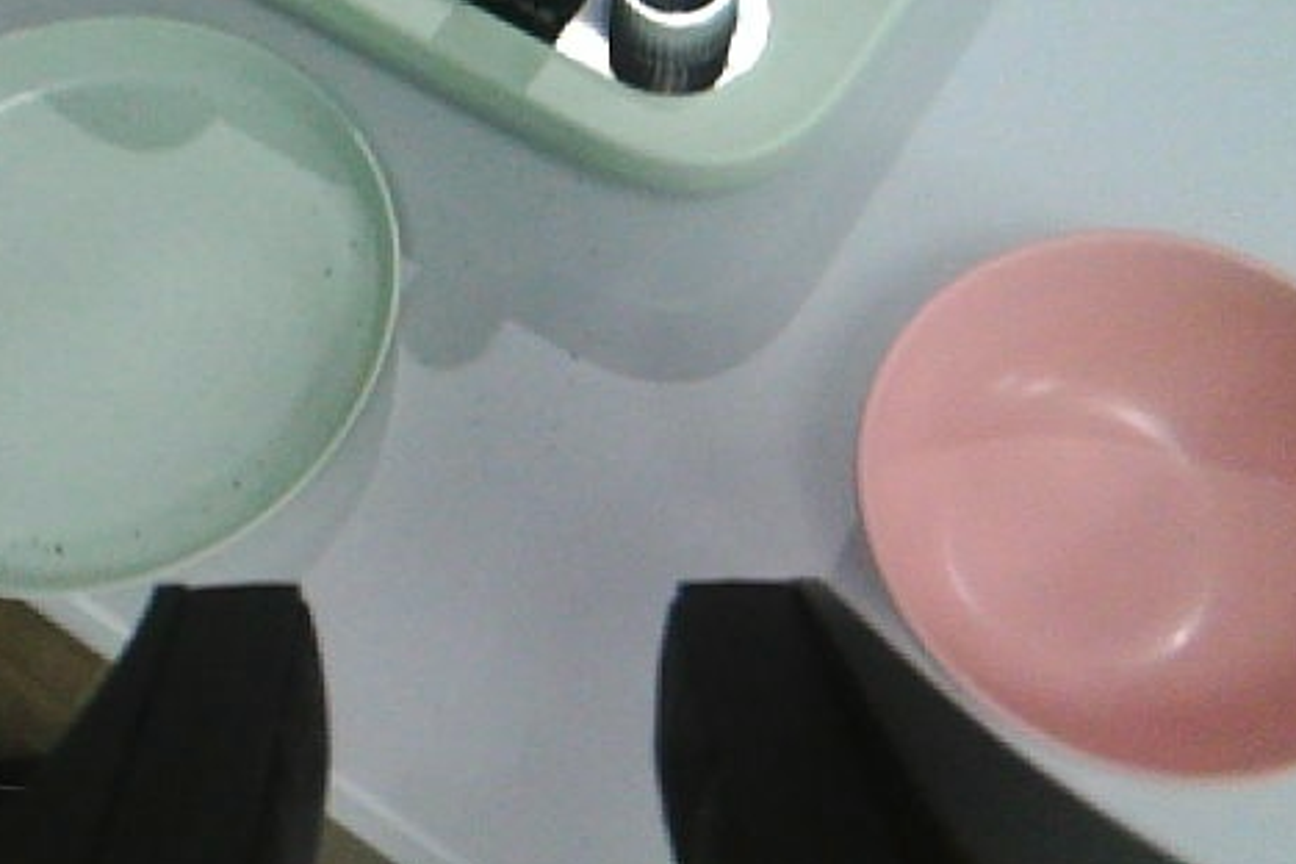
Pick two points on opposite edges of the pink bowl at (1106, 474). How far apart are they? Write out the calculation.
True size ≈ 12.6 cm
Edge pixels: (1106, 234), (1106, 757)
Apparent size = 757 − 234 = 523 px
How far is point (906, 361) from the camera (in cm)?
35.5
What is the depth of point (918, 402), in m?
0.37
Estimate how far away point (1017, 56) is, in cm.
42.8
